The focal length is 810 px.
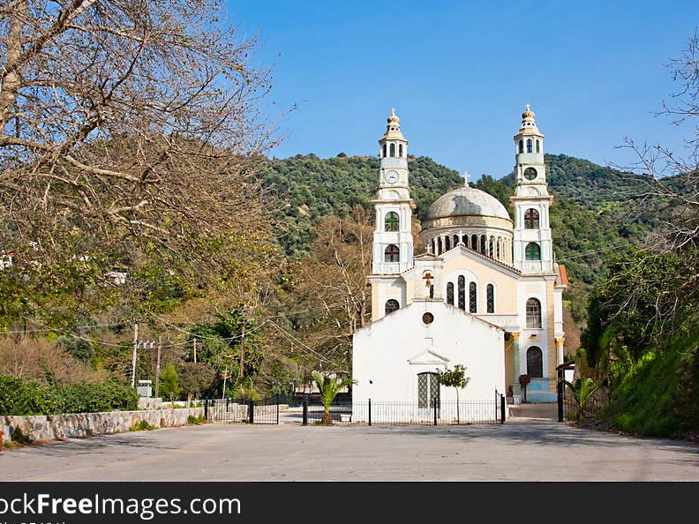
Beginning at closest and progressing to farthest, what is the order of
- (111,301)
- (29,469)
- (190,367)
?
1. (29,469)
2. (111,301)
3. (190,367)

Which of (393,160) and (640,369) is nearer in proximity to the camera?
(640,369)

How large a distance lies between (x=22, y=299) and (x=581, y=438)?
42.0 ft

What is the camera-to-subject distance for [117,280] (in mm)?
14937

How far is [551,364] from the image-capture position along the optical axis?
50203mm

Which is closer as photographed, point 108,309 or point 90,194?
point 90,194

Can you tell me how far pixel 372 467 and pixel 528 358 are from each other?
40.1 m

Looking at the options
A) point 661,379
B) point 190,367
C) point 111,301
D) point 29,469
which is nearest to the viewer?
point 29,469

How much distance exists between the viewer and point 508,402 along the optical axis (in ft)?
153

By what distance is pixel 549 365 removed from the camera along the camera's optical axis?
50.2 m

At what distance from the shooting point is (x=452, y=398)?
35471 mm

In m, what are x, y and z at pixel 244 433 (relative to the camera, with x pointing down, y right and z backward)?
(5.36, -3.27, -25.46)

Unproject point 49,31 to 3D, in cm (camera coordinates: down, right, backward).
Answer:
(-345, -447, -1211)

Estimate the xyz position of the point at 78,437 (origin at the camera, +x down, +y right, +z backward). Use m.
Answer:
(4.26, -6.60, -19.83)

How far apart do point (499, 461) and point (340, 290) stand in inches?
1693

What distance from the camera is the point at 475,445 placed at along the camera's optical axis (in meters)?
17.1

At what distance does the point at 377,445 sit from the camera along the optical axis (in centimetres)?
1818

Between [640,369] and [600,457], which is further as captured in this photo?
[640,369]

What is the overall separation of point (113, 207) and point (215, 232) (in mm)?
1670

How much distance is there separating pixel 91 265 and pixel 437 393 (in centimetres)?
2434

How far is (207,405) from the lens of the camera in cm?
3509

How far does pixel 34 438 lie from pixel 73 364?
77.7ft
